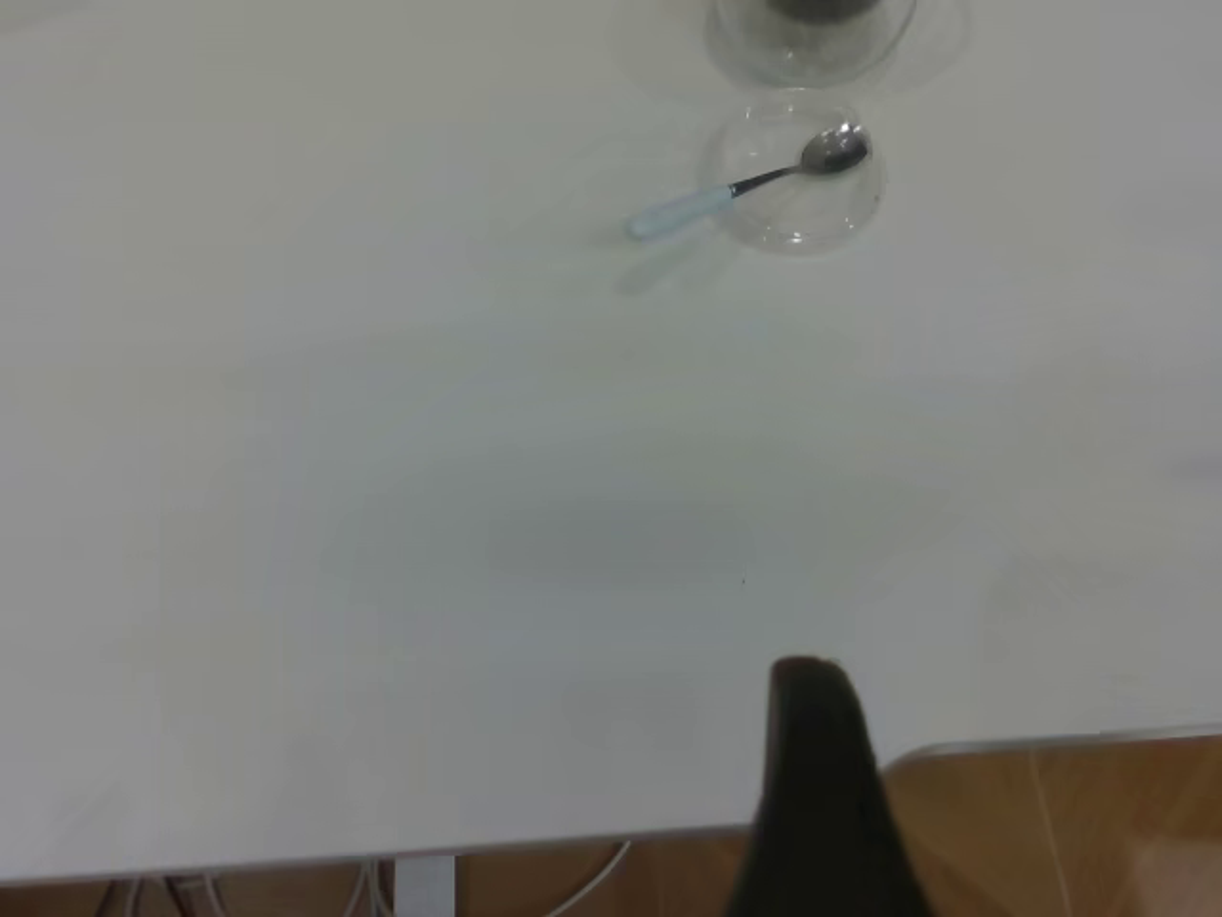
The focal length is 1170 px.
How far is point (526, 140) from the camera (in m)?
0.594
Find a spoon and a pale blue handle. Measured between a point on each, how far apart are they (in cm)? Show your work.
Spoon: at (837, 151), depth ≈ 58.3 cm
Pale blue handle: at (659, 220), depth ≈ 56.9 cm
Gap in the image plane ≈ 9.6 cm
Depth gap = 58.3 − 56.9 = 1.4 cm
Distance = √(gap in the image plane² + depth gap²) = √(9.6² + 1.4²) = 9.7 cm
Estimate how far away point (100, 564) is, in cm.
49.9
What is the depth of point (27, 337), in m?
0.547
